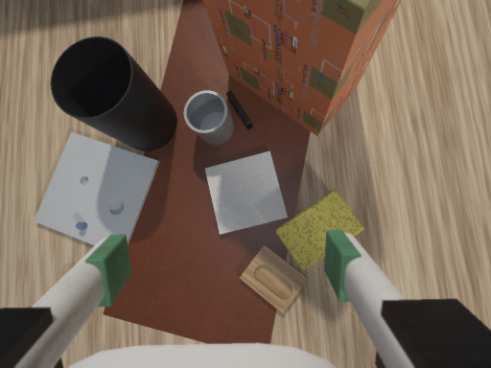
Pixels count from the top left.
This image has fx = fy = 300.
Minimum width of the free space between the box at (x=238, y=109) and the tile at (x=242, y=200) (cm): 4.2
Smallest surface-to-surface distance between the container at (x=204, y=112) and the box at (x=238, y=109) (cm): 1.0
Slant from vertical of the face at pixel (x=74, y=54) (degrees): 0
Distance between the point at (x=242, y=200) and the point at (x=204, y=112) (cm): 14.4
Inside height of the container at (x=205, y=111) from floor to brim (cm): 6.2
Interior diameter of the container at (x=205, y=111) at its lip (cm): 5.1
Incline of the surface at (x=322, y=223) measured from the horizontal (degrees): 0
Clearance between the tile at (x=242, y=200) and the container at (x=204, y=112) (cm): 3.1
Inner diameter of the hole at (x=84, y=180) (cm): 1.4
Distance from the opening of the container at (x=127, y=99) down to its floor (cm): 14.1
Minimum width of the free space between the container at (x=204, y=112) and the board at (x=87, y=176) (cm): 7.3
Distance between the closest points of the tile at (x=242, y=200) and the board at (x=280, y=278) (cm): 2.8
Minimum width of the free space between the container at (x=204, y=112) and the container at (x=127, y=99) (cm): 3.1
